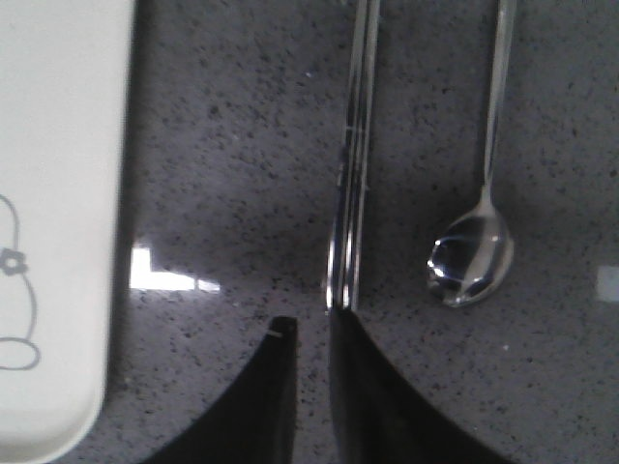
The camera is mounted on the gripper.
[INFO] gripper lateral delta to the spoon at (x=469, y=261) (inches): right 2.7
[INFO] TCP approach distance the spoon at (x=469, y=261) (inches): 3.6
